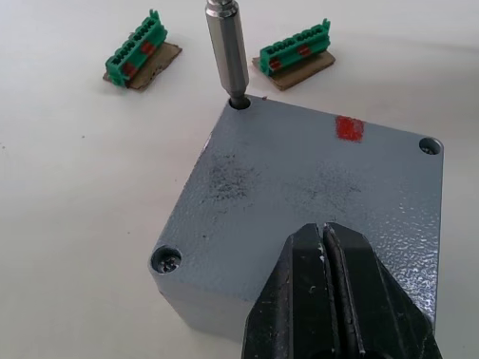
**Question:** What is the real-world size of the small green connector at [286, 52] at its longest? Answer in centimeters. Number only.
**Answer:** 4.4

**Question:** will need to grip the small green connector at [286, 52], how wide is it
Answer in centimeters. Number only.
**Answer:** 1.3

**Question:** Let me know the depth of the small green connector at [286, 52]. Answer in centimeters. Number only.
**Answer:** 20.0

